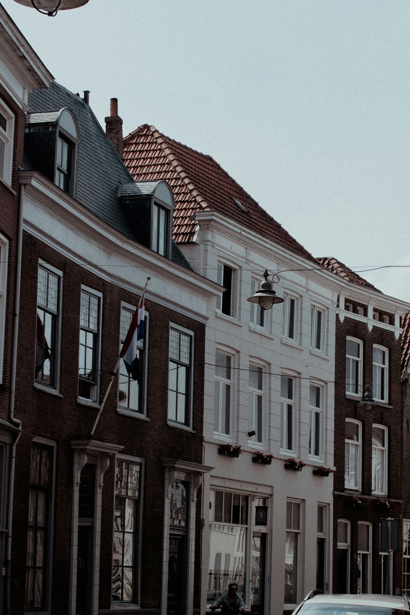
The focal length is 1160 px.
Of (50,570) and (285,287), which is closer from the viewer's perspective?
(50,570)

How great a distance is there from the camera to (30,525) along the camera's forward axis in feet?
71.4

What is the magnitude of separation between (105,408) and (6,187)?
5.80 meters

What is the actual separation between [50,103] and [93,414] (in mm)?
7322

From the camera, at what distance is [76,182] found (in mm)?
25283

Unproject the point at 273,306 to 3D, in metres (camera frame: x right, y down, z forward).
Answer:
(2.00, -0.03, 33.85)

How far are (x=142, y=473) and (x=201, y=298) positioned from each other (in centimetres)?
558

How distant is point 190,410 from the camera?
29.1 meters

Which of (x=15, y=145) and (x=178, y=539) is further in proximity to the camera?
(x=178, y=539)

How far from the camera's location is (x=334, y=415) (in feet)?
121

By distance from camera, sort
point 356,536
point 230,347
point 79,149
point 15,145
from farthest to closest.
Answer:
1. point 356,536
2. point 230,347
3. point 79,149
4. point 15,145

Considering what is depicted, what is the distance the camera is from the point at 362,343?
39100 mm

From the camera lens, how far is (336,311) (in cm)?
3753

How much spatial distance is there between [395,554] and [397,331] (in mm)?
7918

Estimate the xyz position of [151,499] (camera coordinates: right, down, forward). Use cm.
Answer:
(-123, 442, 2671)

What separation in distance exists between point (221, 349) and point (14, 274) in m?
10.7

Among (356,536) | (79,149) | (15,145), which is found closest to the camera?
(15,145)

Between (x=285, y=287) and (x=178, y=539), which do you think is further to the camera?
(x=285, y=287)

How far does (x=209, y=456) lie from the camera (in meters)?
30.1

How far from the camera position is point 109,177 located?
28.2m

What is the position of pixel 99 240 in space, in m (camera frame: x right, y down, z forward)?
(-2.26, -1.44, 25.15)

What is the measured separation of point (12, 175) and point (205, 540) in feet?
39.4

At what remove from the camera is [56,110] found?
26.5 m
